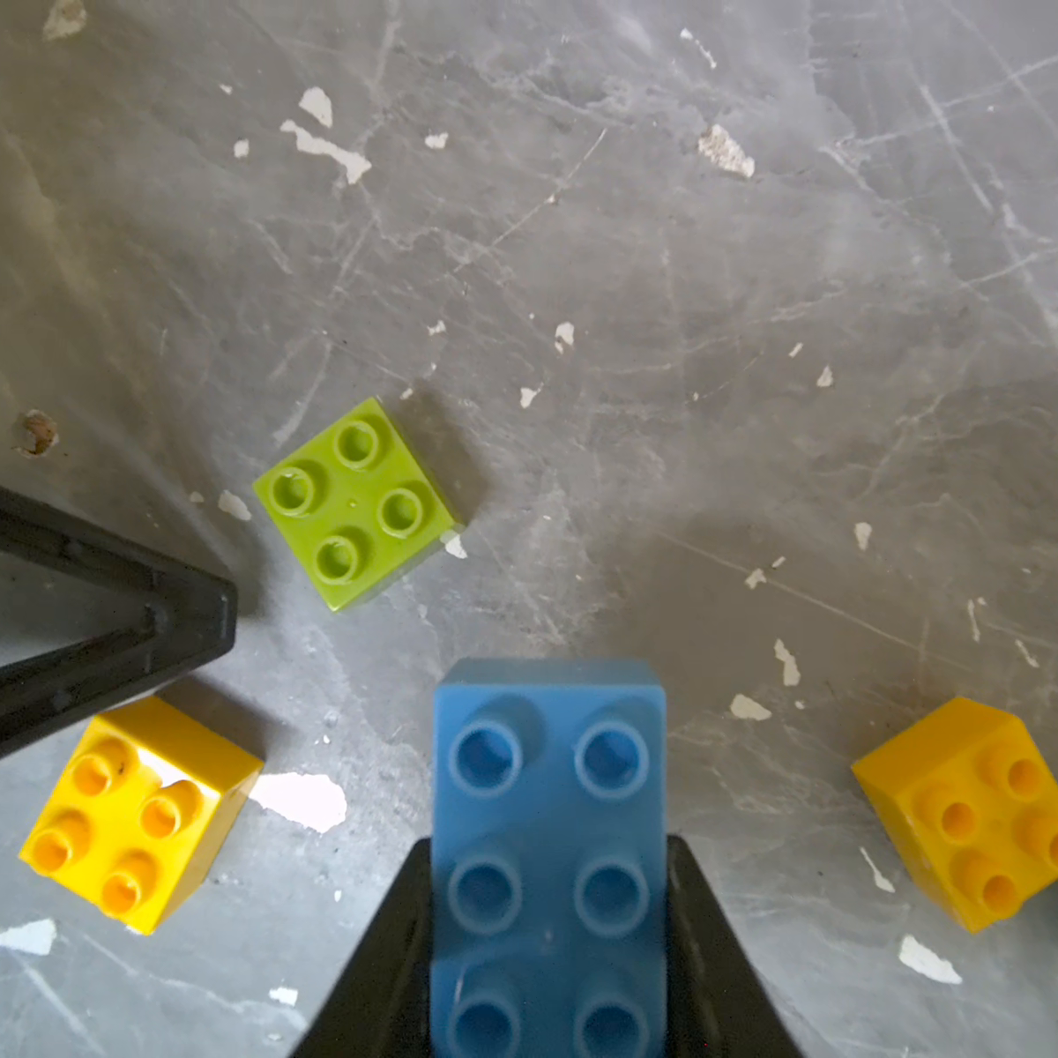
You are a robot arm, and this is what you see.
The physical width of the square lime-green brick near [357, 509] comes out to 1.3 inches.
From the camera's viewpoint, the farther of the blue brick near [551, 733] and the square lime-green brick near [357, 509] is the square lime-green brick.
